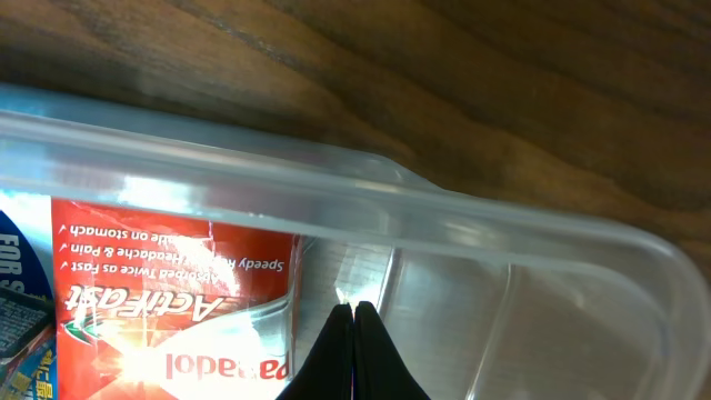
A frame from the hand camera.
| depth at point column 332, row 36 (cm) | 12 |
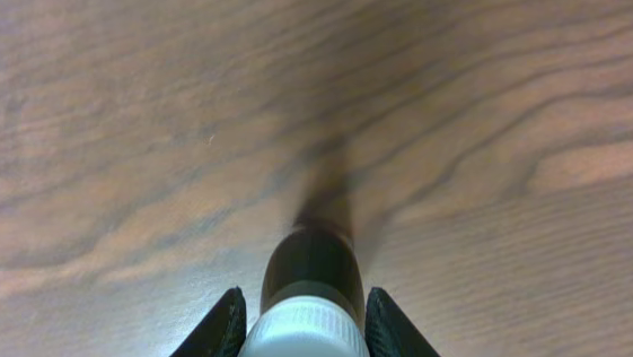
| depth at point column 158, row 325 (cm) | 18 |
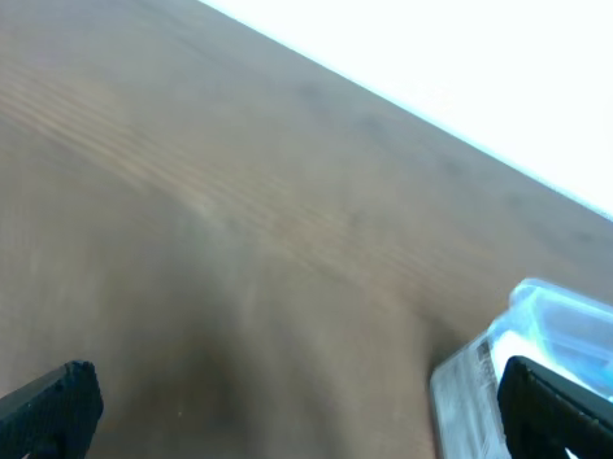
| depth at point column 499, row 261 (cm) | 43 |
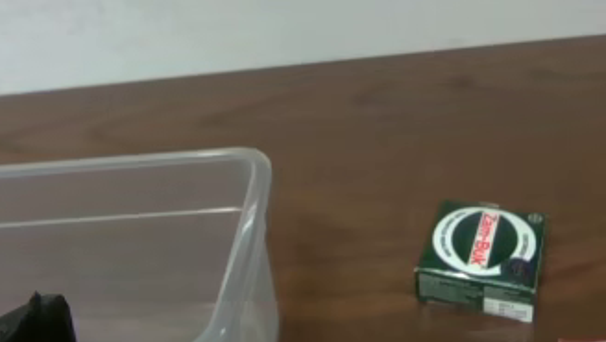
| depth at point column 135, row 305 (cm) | 36 |
